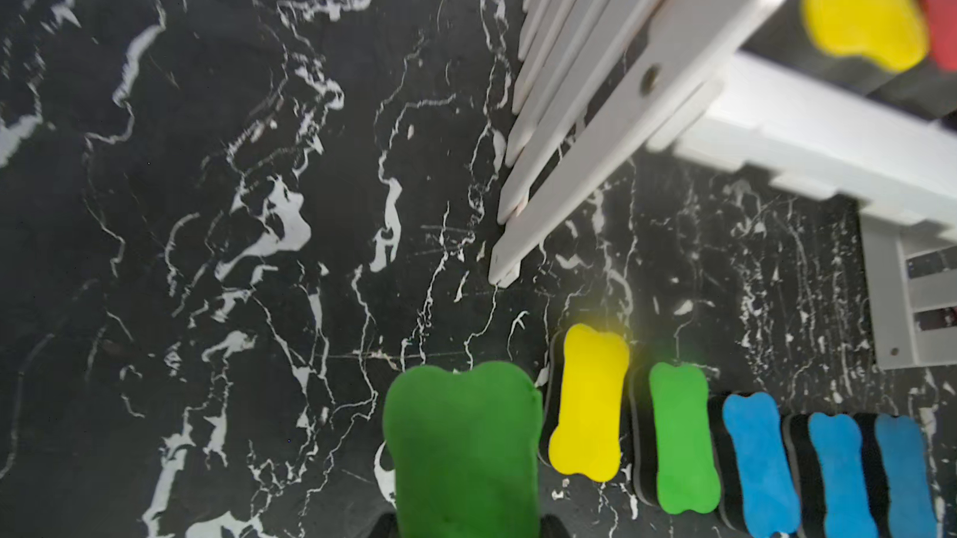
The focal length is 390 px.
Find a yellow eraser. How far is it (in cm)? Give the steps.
Pixel: (597, 356)
Edges: (560, 398), (620, 407)
Size in pixels = √((620 − 560)² + (407 − 398)²) = 61 px
Physical size ≈ 3.3 cm
Distance = focal length × physical size / size in pixels = 390 × 3.3 / 61 = 21.1 cm
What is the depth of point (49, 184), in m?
0.184
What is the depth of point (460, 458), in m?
0.088
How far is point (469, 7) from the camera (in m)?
0.261
